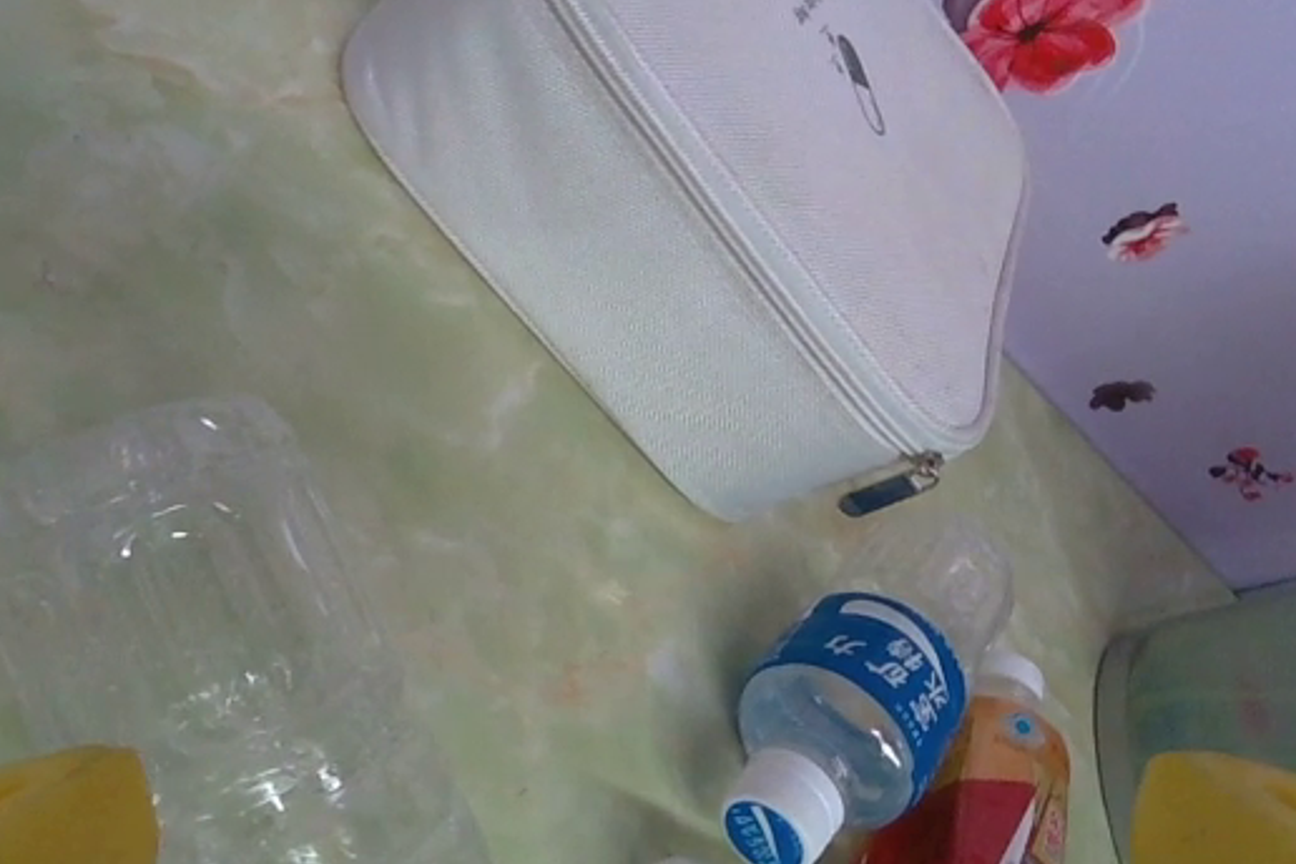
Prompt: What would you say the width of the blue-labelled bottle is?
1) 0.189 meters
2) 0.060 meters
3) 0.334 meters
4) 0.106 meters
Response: 2

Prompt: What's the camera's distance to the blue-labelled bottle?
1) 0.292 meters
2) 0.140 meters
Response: 1

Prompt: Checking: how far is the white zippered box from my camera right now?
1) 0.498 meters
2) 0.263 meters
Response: 2

